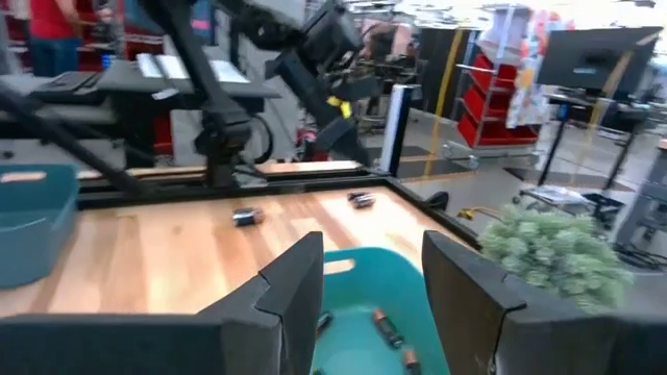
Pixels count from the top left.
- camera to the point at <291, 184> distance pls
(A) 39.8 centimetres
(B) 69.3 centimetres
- B
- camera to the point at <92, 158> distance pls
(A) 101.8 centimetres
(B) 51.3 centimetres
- B
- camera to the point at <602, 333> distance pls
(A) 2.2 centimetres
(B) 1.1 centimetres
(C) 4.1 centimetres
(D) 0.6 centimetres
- C
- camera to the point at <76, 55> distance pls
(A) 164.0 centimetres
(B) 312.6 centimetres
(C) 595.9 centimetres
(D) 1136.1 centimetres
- B
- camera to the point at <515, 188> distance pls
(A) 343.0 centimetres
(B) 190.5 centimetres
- A
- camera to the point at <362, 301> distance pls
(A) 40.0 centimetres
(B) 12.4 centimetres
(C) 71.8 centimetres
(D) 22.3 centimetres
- A
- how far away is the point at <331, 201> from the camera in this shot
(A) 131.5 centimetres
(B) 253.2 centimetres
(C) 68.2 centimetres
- C
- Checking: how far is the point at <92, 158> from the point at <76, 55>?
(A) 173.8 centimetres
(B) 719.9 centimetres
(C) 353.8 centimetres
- C
